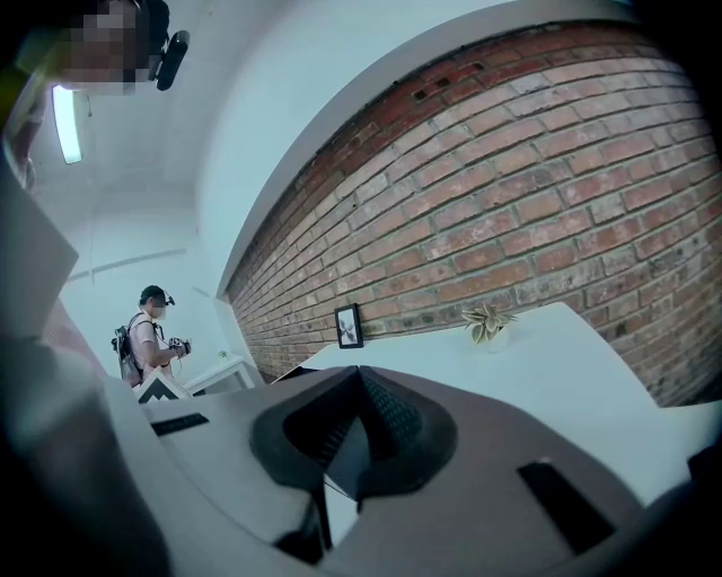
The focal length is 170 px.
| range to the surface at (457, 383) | 0.227 m. |
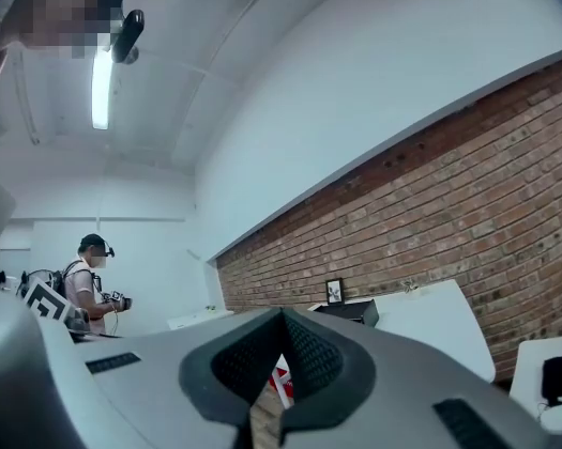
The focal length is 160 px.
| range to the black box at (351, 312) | 0.467 m. |
